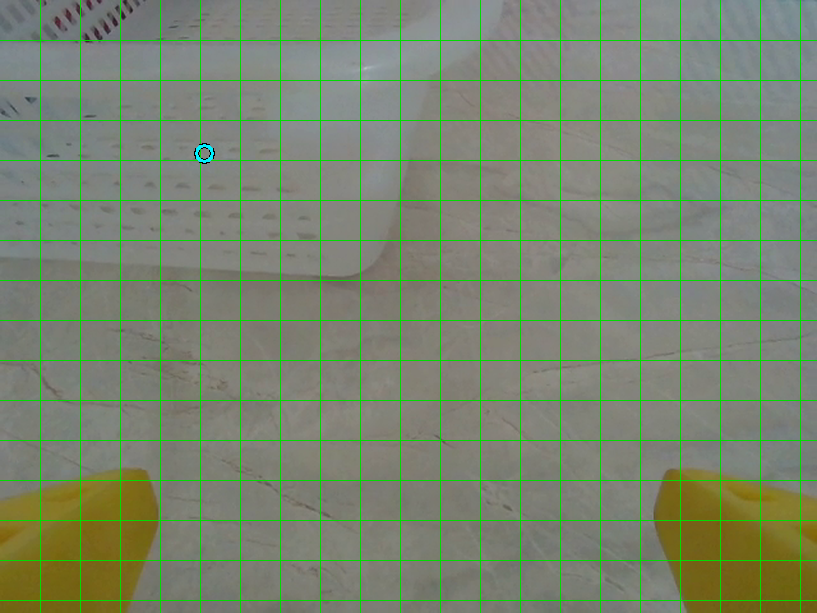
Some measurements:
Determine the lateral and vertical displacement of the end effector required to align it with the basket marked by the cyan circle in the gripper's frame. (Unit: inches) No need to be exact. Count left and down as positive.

(2, -2)

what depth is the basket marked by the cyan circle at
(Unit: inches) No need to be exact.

5

